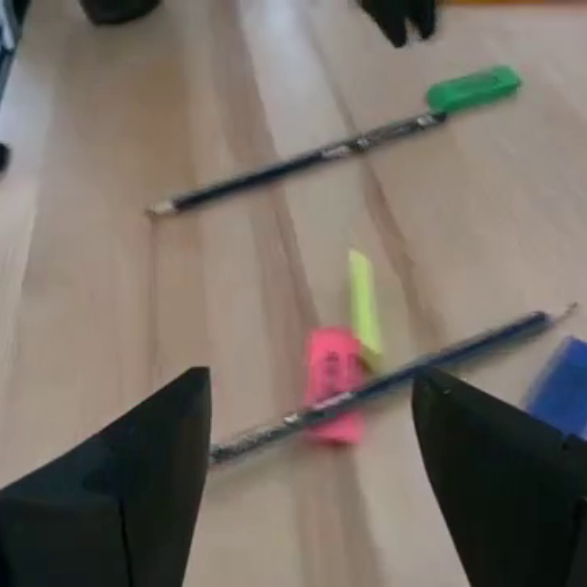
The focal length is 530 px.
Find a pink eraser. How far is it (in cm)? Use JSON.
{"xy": [331, 387], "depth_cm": 20.4}
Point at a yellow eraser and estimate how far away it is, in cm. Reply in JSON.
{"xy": [364, 305], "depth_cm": 21.2}
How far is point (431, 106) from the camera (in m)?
0.30
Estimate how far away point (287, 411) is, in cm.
20.7
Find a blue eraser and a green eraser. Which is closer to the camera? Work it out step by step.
Blue eraser: pixel (578, 380), depth ≈ 18.9 cm
Green eraser: pixel (472, 87), depth ≈ 29.7 cm
Depths: 18.9 < 29.7
Closer to the camera: blue eraser
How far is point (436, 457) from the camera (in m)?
0.09
